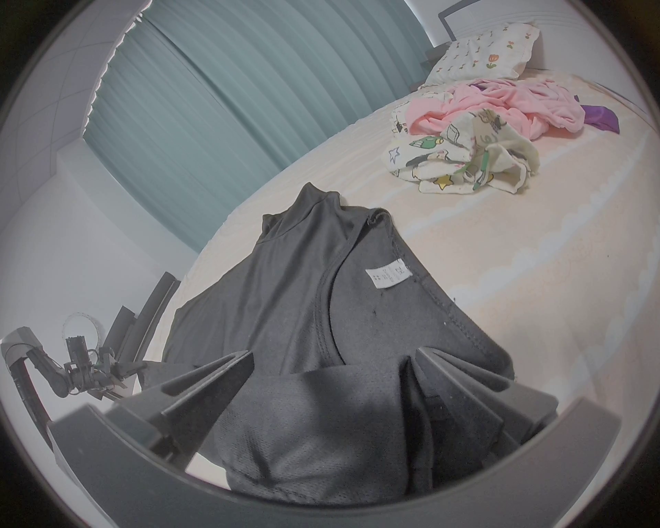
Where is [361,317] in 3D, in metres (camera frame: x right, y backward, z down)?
(0.024, -0.130, 0.040)

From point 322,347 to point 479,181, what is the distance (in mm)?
195

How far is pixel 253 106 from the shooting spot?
1032 mm

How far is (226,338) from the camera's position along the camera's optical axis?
201 mm

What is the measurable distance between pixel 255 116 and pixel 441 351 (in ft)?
5.600

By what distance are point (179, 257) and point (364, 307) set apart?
272.0 cm

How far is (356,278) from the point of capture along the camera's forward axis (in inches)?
6.10

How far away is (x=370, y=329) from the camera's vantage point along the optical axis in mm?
120

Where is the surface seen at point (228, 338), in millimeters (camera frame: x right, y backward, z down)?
(-129, -199, 94)

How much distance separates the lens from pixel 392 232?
6.28 inches

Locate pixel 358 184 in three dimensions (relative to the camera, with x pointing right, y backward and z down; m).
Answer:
(0.047, -0.280, -0.132)

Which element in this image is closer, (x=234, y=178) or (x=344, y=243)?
(x=344, y=243)

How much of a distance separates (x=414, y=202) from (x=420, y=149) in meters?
0.077

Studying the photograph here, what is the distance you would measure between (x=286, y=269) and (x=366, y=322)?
0.418 feet

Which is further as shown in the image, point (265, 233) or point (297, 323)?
point (265, 233)

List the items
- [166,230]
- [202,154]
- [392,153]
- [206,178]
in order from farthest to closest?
[166,230] > [206,178] > [202,154] > [392,153]

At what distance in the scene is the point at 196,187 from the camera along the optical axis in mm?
1510

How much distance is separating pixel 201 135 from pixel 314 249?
1.831m

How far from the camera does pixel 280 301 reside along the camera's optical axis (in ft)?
0.627

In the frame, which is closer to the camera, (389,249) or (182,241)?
(389,249)

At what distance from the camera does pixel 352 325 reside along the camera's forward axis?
130mm

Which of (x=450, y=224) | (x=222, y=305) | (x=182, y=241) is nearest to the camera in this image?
(x=450, y=224)

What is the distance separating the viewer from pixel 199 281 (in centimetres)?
53.8
